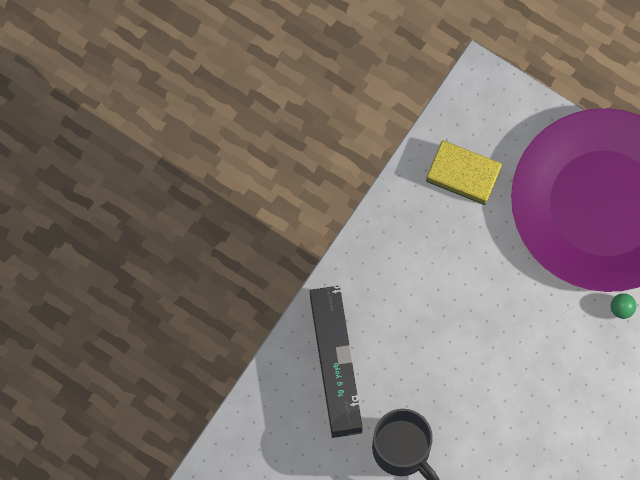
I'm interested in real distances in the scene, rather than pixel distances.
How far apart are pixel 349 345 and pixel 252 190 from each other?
83.9cm

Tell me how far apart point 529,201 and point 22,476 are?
42.20 inches

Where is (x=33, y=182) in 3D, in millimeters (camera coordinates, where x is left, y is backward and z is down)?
(485, -4021, -97)

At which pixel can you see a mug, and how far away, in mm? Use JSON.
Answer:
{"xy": [403, 444], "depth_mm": 3233}

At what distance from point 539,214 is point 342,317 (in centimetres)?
31.8

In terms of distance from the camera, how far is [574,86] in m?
4.06

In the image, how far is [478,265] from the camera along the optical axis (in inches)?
129.93

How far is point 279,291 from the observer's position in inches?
156.44

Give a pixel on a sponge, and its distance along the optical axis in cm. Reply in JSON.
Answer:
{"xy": [463, 172], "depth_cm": 330.6}

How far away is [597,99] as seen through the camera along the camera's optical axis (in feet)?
13.31

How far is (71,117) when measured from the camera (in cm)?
405.0

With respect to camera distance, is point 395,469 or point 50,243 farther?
point 50,243

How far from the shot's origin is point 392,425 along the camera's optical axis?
324.0 cm

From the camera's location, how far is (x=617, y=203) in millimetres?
3318

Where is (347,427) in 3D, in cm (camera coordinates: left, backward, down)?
(-3.7, -319.6, 25.2)

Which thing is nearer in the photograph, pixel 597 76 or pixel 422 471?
pixel 422 471

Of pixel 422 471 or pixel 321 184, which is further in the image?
pixel 321 184

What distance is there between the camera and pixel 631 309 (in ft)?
10.67

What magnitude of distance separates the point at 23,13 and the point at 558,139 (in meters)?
1.17
